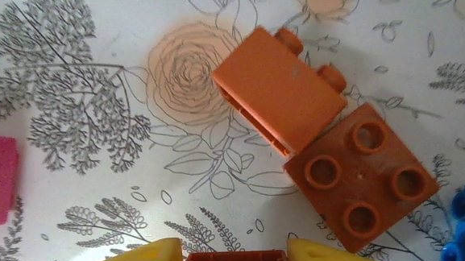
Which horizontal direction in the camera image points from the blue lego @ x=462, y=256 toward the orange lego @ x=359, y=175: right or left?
Left
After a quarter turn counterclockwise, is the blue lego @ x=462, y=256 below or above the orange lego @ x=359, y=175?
Above
